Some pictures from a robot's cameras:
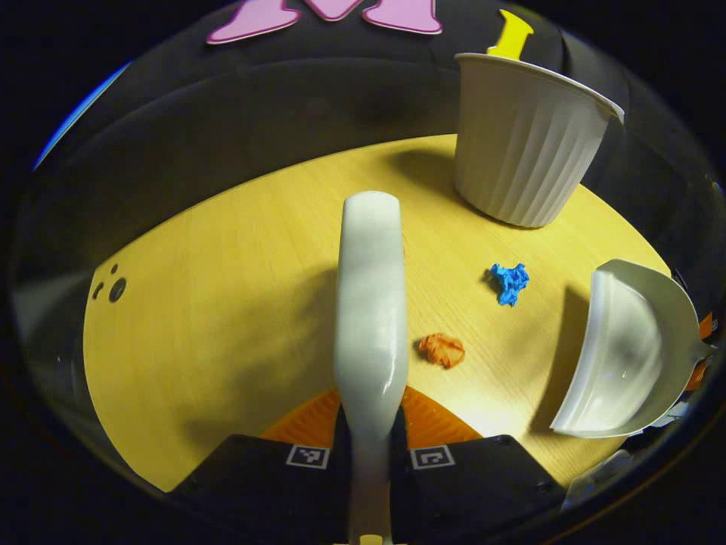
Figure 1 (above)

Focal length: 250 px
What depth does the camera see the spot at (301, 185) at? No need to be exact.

~303 mm

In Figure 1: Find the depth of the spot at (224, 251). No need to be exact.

~240 mm

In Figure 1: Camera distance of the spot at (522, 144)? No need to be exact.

~165 mm

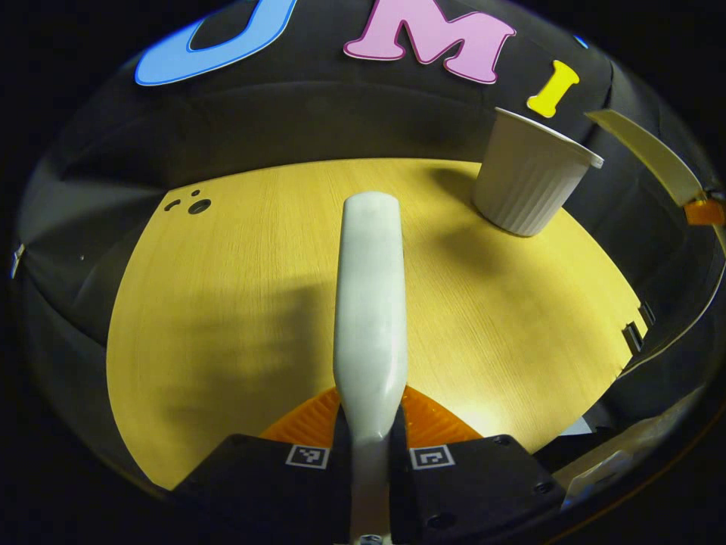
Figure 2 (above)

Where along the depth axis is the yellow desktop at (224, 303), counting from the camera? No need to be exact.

~264 mm

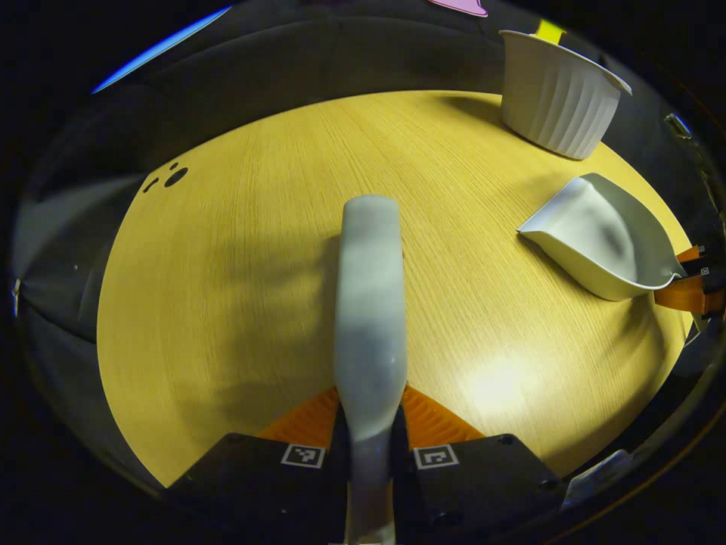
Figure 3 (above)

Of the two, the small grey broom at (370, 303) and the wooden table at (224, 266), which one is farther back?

The wooden table

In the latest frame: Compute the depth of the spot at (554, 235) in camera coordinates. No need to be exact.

~173 mm

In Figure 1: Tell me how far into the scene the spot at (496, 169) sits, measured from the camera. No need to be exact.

~211 mm

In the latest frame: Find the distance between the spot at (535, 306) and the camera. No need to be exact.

~148 mm

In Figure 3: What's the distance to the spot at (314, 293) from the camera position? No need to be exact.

~171 mm

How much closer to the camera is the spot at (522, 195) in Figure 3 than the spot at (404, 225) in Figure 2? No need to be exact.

180 mm

